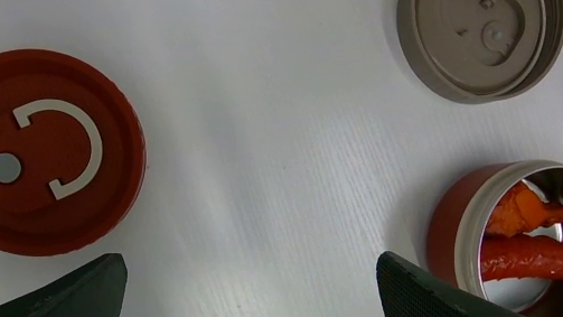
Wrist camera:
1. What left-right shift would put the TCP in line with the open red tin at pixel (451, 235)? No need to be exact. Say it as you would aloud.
Right by thirteen centimetres.
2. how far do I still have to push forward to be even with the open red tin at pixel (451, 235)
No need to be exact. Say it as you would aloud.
Eight centimetres.
